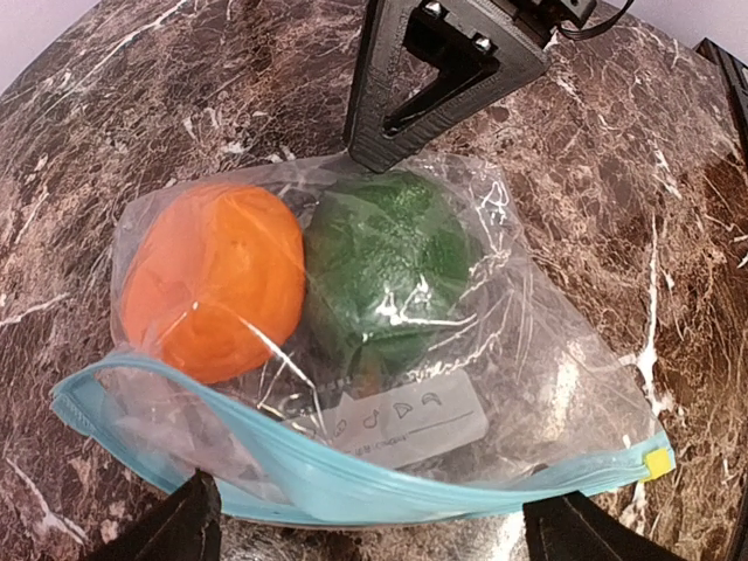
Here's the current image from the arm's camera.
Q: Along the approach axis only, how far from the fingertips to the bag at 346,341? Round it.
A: 0.05 metres
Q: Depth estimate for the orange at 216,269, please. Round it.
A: 0.12 metres
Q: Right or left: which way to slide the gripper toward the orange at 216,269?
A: left
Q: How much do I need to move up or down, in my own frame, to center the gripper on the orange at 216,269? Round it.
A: 0.04 metres up
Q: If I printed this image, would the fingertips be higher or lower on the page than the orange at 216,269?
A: lower
